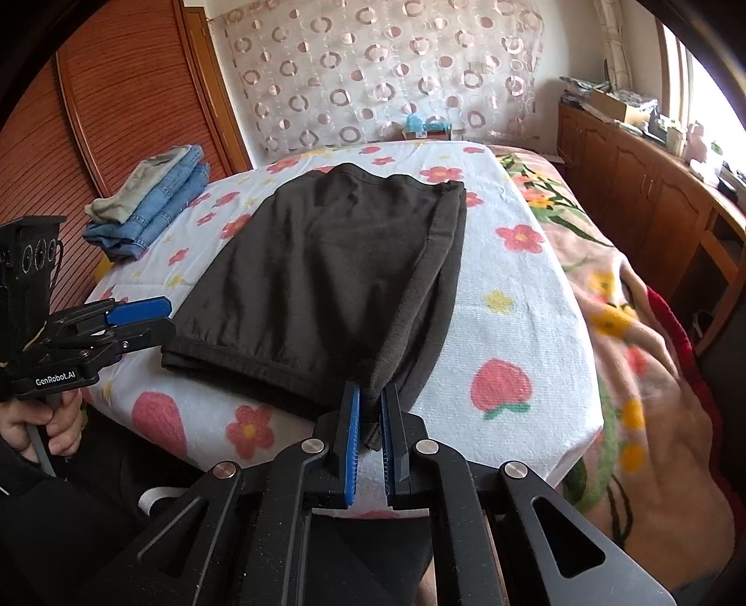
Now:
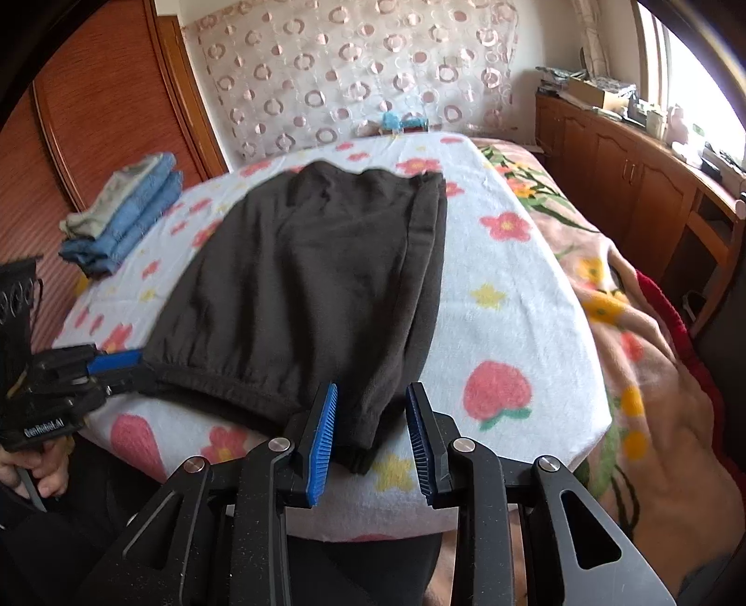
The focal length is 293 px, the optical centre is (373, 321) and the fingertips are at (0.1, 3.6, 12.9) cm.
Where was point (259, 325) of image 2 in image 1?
[290, 314]
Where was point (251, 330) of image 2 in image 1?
[281, 318]
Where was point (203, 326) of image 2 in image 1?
[234, 310]
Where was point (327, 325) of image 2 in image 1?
[352, 318]
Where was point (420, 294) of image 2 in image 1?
[437, 296]
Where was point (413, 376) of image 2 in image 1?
[428, 368]
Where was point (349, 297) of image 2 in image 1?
[373, 295]
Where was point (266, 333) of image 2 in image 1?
[296, 322]
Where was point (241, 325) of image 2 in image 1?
[272, 313]
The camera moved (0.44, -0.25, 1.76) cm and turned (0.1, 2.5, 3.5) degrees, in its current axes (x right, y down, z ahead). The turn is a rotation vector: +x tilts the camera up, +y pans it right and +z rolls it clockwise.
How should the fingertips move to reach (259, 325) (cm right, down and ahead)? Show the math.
In image 1: (290, 314)
Lens distortion: too large to triangulate
Estimated depth ≈ 15.4 cm
Right of the camera ≈ -6.3 cm
Down from the camera ≈ 0.2 cm
From the fingertips = (right, down, depth) - fingertips = (-6.3, 0.2, 15.4) - (0.1, 3.6, 12.9) = (-6.4, -3.4, 2.5) cm
Between the fingers? no
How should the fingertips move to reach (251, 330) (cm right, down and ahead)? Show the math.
In image 1: (281, 318)
Lens distortion: too large to triangulate
Estimated depth ≈ 15.4 cm
Right of the camera ≈ -6.9 cm
Down from the camera ≈ 0.5 cm
From the fingertips = (right, down, depth) - fingertips = (-6.9, 0.5, 15.4) - (0.1, 3.6, 12.9) = (-7.0, -3.1, 2.5) cm
Between the fingers? no
